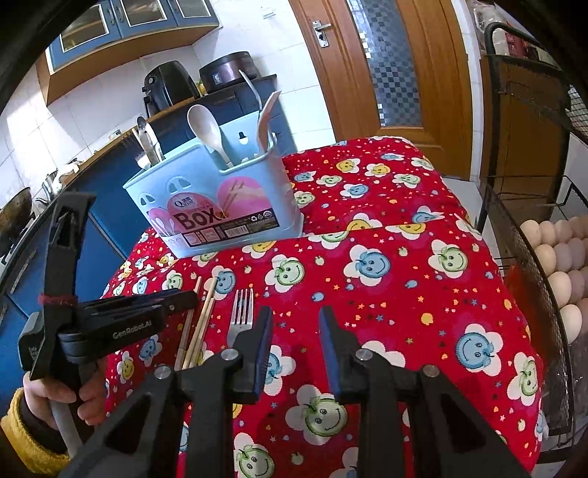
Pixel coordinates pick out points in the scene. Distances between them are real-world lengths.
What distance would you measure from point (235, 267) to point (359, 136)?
1288mm

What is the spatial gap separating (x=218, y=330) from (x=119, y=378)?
0.508ft

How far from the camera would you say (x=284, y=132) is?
1.294 meters

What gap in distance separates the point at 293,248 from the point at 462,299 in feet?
0.514

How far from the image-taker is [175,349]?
0.185 m

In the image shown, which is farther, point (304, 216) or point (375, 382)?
point (304, 216)

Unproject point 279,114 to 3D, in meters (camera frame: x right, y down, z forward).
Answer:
(-0.097, -0.887, 1.215)

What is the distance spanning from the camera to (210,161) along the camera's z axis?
18.1 centimetres

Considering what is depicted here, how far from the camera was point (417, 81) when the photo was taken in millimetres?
788

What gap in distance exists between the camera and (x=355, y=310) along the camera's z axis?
159 mm

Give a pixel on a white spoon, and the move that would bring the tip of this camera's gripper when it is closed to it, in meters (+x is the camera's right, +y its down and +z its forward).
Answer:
(206, 129), offset (-0.099, -0.175, 0.077)

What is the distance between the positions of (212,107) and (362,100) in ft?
2.630

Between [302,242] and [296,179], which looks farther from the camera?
[296,179]

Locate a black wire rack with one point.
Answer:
(529, 257)

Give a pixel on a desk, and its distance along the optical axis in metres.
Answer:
(423,294), 0.146 metres

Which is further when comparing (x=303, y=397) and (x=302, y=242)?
(x=302, y=242)

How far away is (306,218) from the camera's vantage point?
0.279 metres

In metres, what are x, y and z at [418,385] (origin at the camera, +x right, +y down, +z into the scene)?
(0.045, 0.047, 0.063)

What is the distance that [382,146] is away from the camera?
344mm

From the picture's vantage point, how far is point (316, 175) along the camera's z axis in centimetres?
34.6
